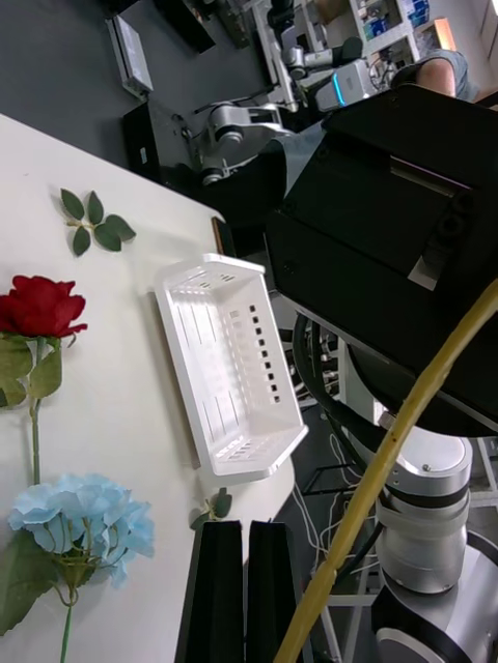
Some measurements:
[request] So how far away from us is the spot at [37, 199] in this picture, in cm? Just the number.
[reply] 51
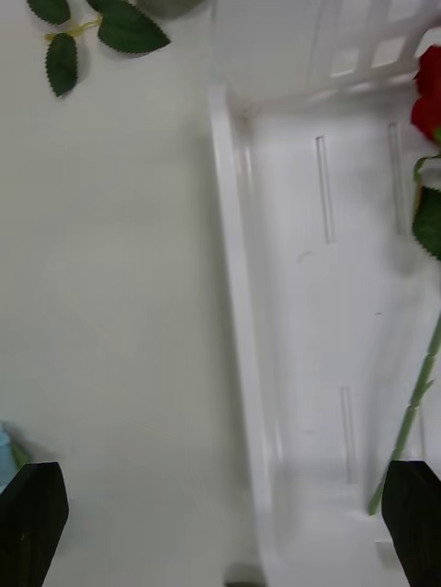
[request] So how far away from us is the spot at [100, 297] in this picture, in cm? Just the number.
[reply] 30
